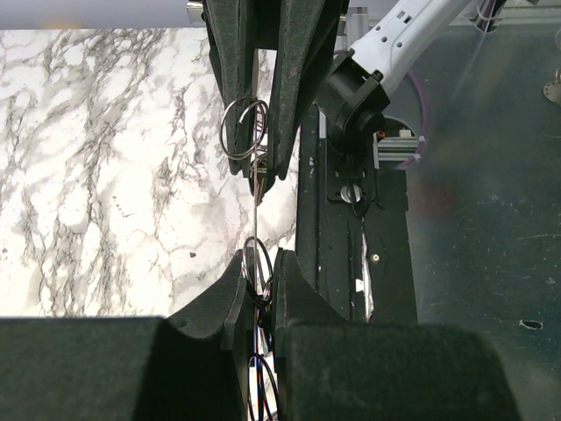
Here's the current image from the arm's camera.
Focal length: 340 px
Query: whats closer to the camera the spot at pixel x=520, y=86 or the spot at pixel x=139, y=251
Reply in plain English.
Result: I'd say the spot at pixel x=139, y=251.
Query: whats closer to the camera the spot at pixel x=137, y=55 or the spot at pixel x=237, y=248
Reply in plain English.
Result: I'd say the spot at pixel x=237, y=248.
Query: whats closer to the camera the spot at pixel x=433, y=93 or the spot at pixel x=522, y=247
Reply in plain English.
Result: I'd say the spot at pixel x=522, y=247.
